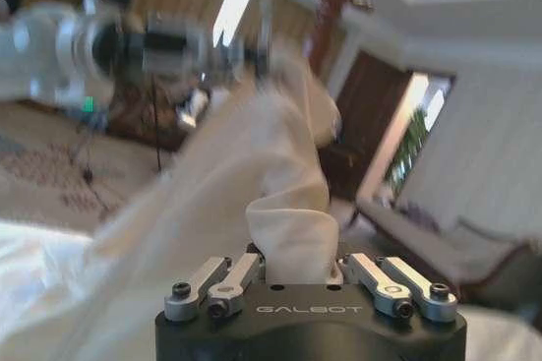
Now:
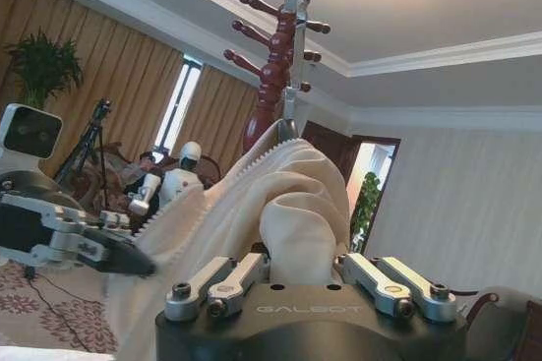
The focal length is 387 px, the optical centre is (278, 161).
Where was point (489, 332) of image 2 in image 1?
[520, 278]
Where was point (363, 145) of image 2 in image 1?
[414, 78]
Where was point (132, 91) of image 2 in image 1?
[182, 6]
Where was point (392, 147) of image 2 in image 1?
[446, 82]
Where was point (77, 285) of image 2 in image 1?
[129, 192]
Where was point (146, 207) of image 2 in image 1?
[193, 124]
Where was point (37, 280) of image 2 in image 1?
[96, 184]
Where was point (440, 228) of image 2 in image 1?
[486, 172]
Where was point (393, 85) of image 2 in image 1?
[460, 14]
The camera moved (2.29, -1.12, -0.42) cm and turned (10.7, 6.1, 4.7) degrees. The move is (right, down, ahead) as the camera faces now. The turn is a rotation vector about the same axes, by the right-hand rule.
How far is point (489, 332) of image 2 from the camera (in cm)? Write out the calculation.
Match in image 1: (520, 278)
Lens distortion: small
Without the rotation = (520, 278) rotated by (-10.7, -6.1, -4.7) degrees = (492, 333)
Disparity in x = 492 - 489 = 3 px, too small to triangulate
Depth ~ 274.7 cm
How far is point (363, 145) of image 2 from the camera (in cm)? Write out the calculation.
Match in image 1: (414, 78)
Lens distortion: small
Without the rotation = (414, 78) rotated by (-10.7, -6.1, -4.7) degrees = (363, 144)
Disparity in y = 144 - 145 = -1 px, too small to triangulate
Depth ~ 545.3 cm
